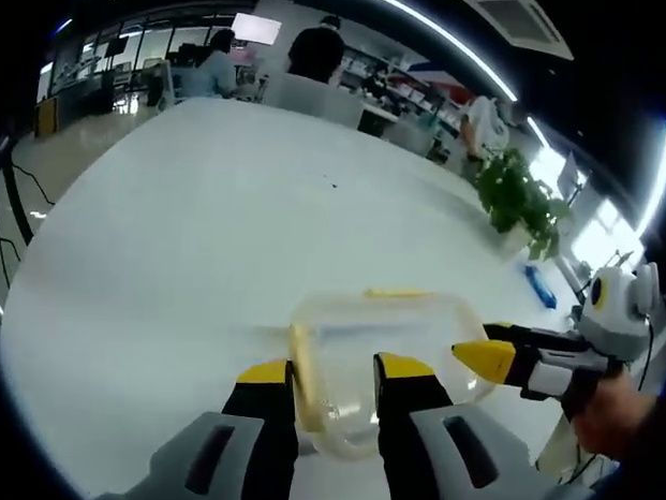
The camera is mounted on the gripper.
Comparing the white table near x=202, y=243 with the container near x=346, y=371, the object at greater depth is the white table.
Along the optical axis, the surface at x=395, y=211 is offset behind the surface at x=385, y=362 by 352 millimeters.
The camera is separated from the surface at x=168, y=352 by 135 millimeters.
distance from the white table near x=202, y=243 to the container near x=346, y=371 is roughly 200 millimeters
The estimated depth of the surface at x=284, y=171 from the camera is 402 millimeters.
